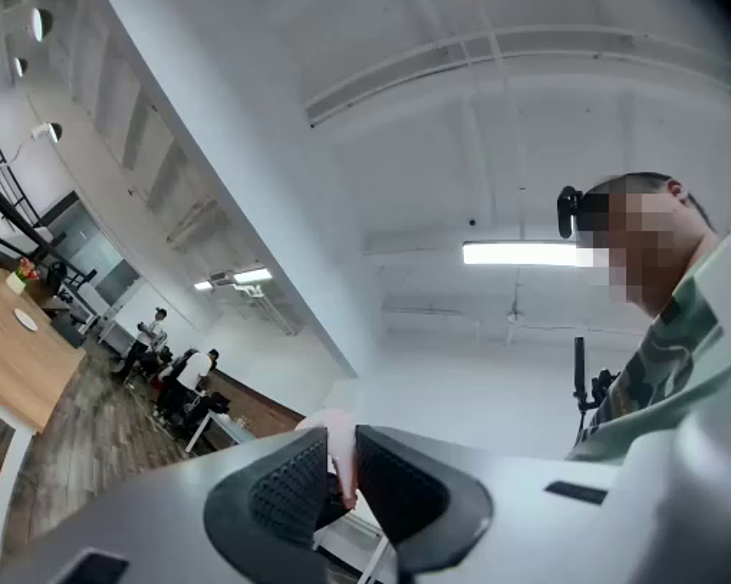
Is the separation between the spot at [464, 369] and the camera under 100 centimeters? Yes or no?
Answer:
No
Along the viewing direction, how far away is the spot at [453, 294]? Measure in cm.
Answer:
272.9 centimeters
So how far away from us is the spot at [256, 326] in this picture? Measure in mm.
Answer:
5004 millimeters
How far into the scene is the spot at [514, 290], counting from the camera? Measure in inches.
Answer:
92.0 inches
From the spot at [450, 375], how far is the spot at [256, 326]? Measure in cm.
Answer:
456.6 centimeters
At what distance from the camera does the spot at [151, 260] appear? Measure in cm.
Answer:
451.5 centimeters
